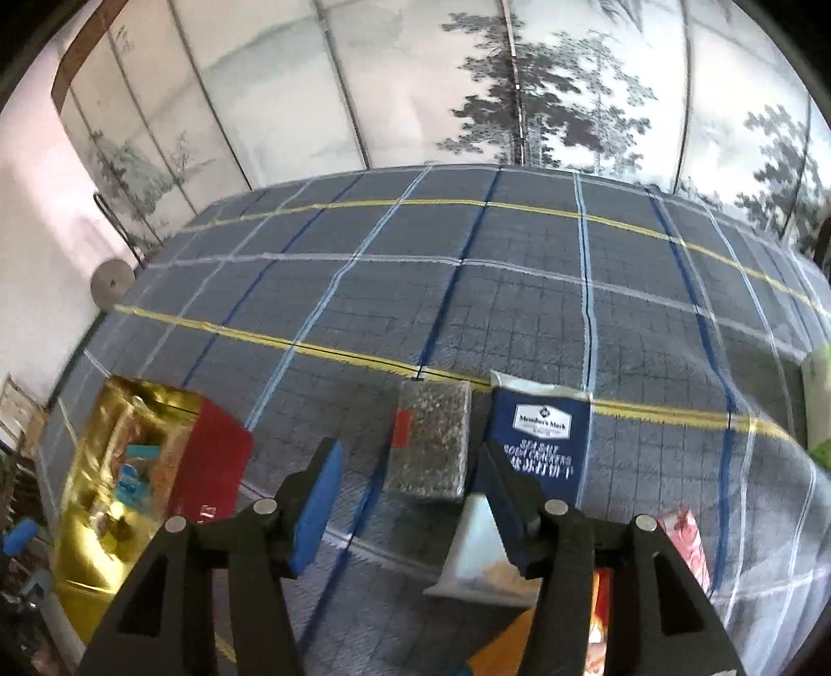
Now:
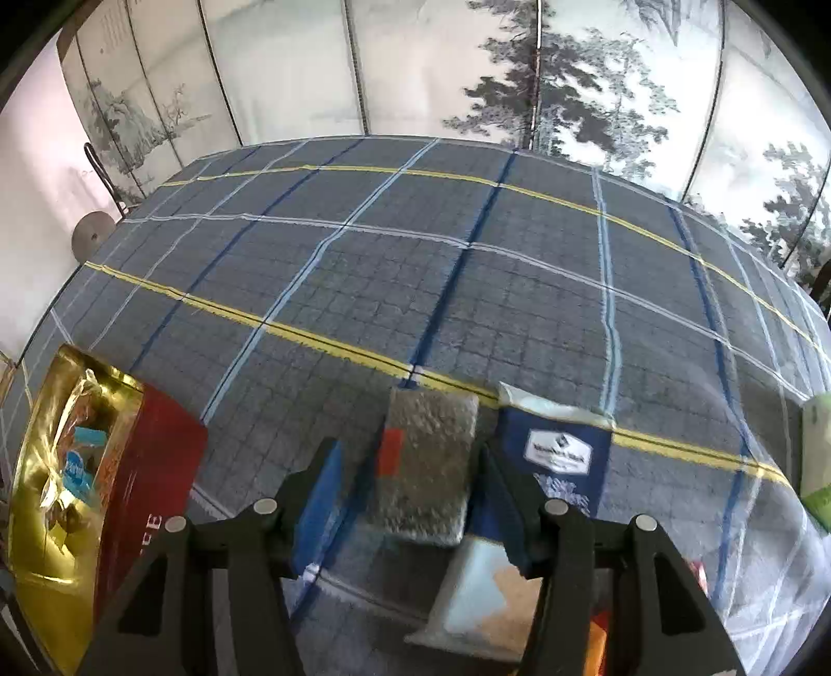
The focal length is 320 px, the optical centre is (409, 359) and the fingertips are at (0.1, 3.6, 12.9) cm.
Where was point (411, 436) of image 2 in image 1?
[417, 415]
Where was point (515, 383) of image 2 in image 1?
[505, 371]
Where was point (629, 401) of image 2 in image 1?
[609, 375]
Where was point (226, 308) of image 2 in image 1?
[259, 336]
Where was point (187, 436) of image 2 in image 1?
[235, 442]
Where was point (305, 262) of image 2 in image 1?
[324, 291]
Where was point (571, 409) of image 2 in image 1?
[553, 387]
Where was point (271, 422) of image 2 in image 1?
[308, 423]
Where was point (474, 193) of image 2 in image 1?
[465, 214]
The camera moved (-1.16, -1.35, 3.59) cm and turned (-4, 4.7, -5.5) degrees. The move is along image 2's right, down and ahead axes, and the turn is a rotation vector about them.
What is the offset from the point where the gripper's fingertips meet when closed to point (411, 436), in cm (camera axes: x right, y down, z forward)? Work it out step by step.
In image 1: (417, 415)
Lens distortion: small
Corrected for the turn = (417, 415) rotated by (4, -4.7, 5.5) degrees = (387, 392)
Disparity in y = 392 − 436 = -44 px
Pixels from centre = 392 − 359 = 33 px
Depth = (focal length × move down − pixels from centre × move ahead) ÷ disparity = (320 × (-1.35) − 33 × 3.59) ÷ (-44) = (-432 − 118.47) ÷ (-44) = -550.47 ÷ (-44) = 12.5 cm
Right of the camera = (x − centre x) × depth ÷ focal length = (411 − 409) × 12.5 ÷ 320 = 0.1 cm
Down from the camera = (y − centre y) × depth ÷ focal length = (436 − 359) × 12.5 ÷ 320 = 3.0 cm
From the fingertips = (right, down, depth) − fingertips = (0.1, 3.0, 12.5) − (0.1, 3.6, 12.9) = (0.0, -0.6, -0.4) cm
Is that point where the fingertips would close? yes
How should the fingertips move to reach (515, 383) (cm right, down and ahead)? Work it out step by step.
In image 1: (505, 371)
Lens distortion: small
Corrected for the turn = (505, 371) rotated by (4, -4.7, 5.5) degrees = (476, 356)
Disparity in x = 476 − 515 = -39 px
Pixels from centre = 476 − 409 = 67 px
Depth = (focal length × move right − pixels from centre × move ahead) ÷ disparity = (320 × (-1.16) − 67 × 3.59) ÷ (-39) = (-371.2 − 240.53) ÷ (-39) = -611.73 ÷ (-39) = 15.7 cm
Right of the camera ≈ 5.4 cm
Down from the camera ≈ 1.2 cm
From the fingertips = (right, down, depth) − fingertips = (5.4, 1.2, 15.7) − (0.1, 3.6, 12.9) = (5.3, -2.4, 2.8) cm
Is that point where the fingertips would close? no
